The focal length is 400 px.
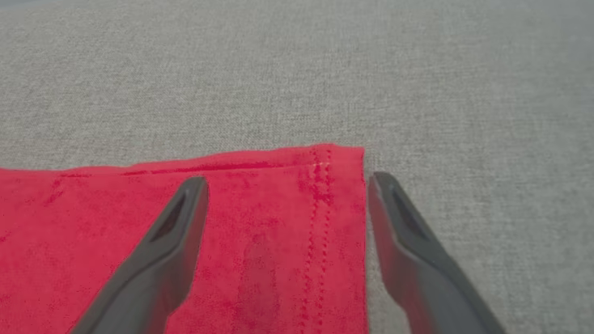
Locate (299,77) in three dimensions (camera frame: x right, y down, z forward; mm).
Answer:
(1, -42, 185)

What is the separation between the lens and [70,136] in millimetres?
191

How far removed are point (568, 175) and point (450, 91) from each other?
52 millimetres

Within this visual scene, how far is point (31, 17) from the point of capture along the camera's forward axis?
298 mm

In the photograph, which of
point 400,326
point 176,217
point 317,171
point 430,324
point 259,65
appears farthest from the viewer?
point 259,65

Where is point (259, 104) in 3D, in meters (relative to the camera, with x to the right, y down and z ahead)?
(-0.017, -0.028, 0.178)

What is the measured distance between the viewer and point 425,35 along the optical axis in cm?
18.6

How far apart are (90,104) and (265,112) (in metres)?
0.098

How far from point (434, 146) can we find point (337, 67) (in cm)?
6.1

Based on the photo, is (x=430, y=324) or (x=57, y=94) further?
(x=57, y=94)

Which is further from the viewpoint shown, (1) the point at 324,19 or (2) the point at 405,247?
(1) the point at 324,19

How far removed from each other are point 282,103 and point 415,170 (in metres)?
0.065

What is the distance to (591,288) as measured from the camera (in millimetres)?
114

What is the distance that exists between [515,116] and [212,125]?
0.400ft

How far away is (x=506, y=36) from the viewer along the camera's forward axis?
0.175 meters

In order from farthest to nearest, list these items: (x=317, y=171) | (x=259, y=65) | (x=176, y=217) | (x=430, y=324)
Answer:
(x=259, y=65)
(x=317, y=171)
(x=176, y=217)
(x=430, y=324)

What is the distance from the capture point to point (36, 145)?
0.192 meters

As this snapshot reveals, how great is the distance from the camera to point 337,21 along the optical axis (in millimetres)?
206

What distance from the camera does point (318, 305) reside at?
12.0cm

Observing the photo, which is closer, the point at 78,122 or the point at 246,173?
the point at 246,173

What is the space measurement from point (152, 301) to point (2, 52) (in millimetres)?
283

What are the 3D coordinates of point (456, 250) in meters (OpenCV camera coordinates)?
(0.049, 0.026, 0.126)

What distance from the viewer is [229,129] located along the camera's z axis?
17.3 centimetres
